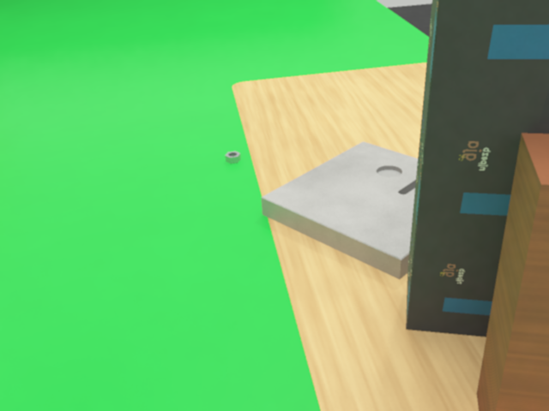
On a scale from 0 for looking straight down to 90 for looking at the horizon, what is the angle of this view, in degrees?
59 deg

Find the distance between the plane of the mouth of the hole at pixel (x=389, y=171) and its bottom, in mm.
3 mm

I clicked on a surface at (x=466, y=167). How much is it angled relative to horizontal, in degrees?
74 deg

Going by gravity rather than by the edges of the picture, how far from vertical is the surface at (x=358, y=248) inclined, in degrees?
0 deg

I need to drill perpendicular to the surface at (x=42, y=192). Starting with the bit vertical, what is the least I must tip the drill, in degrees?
0 deg

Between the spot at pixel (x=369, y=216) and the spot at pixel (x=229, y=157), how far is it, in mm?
132 mm

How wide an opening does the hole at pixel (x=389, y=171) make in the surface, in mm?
16 mm

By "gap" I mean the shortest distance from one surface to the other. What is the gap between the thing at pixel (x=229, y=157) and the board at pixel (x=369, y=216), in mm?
65 mm

